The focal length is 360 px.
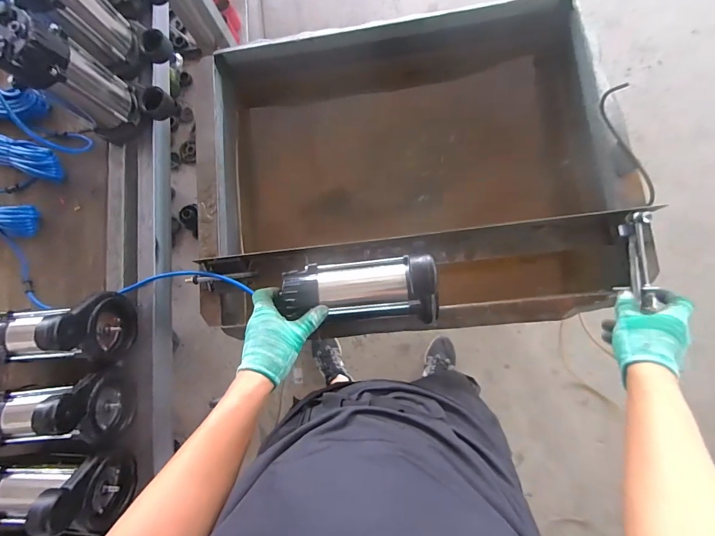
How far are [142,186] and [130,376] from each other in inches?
14.09

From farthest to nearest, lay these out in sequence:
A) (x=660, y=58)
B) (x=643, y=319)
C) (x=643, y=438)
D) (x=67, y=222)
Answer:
1. (x=660, y=58)
2. (x=67, y=222)
3. (x=643, y=319)
4. (x=643, y=438)

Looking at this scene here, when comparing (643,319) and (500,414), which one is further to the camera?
(500,414)

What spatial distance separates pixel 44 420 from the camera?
0.484 m

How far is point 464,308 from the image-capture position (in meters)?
0.616

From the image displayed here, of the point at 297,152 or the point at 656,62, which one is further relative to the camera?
the point at 656,62

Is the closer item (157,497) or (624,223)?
(157,497)

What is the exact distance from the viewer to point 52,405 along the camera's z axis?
0.492 m

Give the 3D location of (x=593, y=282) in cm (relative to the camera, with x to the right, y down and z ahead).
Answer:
(46.6, 2.9, 74.1)

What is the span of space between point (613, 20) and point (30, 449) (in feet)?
7.234

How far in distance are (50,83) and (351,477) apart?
2.263 feet

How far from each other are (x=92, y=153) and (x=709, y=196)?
1.962m

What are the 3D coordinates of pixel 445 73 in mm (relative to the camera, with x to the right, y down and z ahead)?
(187, -419, 776)

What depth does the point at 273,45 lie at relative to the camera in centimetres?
69.9

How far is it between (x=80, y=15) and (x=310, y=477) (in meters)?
0.783

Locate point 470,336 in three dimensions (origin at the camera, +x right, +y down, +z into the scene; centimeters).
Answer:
(41.1, 25.2, 135.4)

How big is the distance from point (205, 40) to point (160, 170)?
61.2 cm

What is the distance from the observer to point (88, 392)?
540mm

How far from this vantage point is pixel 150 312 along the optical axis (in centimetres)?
65.1

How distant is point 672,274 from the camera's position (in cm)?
140.5

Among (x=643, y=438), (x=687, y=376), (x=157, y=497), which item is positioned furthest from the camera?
(x=687, y=376)

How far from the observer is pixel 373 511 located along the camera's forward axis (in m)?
0.268

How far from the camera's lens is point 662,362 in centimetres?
45.7
